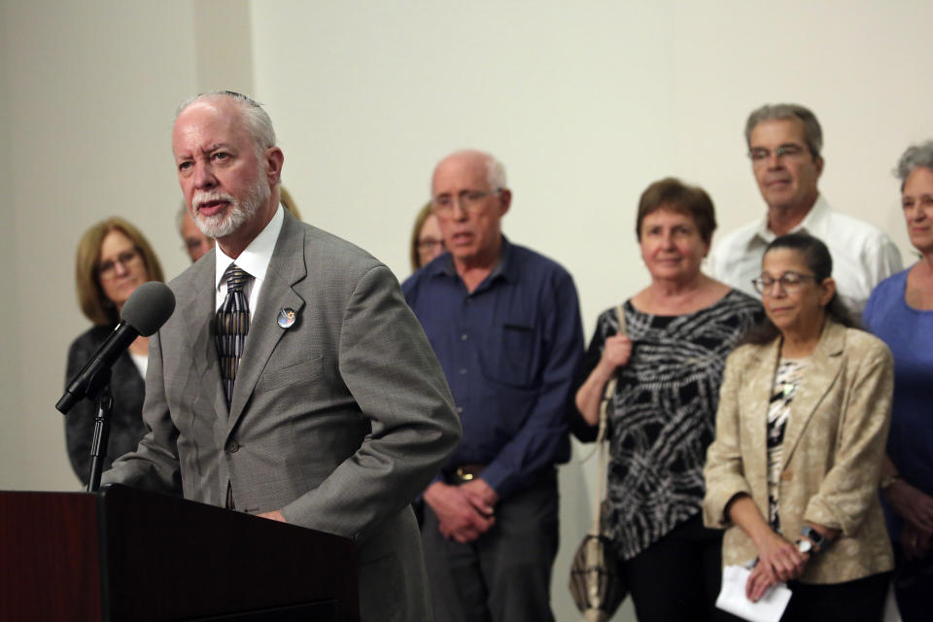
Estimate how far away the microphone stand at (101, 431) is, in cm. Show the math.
Edge pixels: (106, 371), (95, 492)
Actual size across the view ≈ 18.1 cm
Size in pixels = √((106 − 95)² + (492 − 371)²) = 121 px
Focal length ≈ 2130 px
Distance = focal length × actual size / size in pixels = 2130 × 18.1 / 121 = 318.6 cm
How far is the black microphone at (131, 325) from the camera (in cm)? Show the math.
Edge pixels: (167, 285), (59, 412)
Actual size across the view ≈ 25.1 cm
Size in pixels = √((167 − 59)² + (412 − 285)²) = 167 px
Distance = focal length × actual size / size in pixels = 2130 × 25.1 / 167 = 320.1 cm
